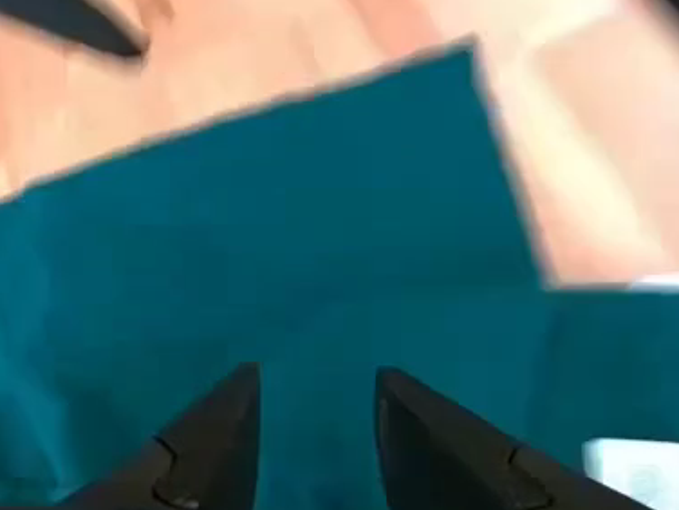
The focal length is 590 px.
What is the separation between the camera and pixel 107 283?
0.814 ft

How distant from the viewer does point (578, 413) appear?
0.646ft

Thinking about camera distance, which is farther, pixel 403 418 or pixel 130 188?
pixel 130 188

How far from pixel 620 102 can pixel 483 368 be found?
0.374ft

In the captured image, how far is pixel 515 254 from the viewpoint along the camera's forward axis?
0.221m

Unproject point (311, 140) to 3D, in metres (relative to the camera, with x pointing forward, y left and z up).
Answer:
(0.258, 0.013, 0.049)

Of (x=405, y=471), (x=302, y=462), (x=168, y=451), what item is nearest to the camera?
(x=168, y=451)

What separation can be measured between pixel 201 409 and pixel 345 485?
0.136 meters

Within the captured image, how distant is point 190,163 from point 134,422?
11.8 cm

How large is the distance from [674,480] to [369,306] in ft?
0.355

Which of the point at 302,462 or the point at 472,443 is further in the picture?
the point at 302,462

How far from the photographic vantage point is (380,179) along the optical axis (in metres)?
0.243

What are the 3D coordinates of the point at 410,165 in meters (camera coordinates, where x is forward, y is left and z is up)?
(0.243, -0.027, 0.035)

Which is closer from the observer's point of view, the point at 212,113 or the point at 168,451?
the point at 168,451

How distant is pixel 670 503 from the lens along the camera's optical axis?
18.3 centimetres

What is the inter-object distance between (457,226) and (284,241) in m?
0.068

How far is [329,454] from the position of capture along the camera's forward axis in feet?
0.677

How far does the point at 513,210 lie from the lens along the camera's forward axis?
0.227 metres

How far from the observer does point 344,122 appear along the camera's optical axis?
0.258m

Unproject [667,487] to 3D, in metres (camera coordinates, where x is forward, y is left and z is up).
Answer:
(0.185, -0.097, -0.070)

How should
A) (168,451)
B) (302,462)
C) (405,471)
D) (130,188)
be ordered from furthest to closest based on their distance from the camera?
(130,188) → (302,462) → (405,471) → (168,451)

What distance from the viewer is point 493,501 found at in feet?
0.205

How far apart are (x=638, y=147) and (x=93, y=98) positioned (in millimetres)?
249
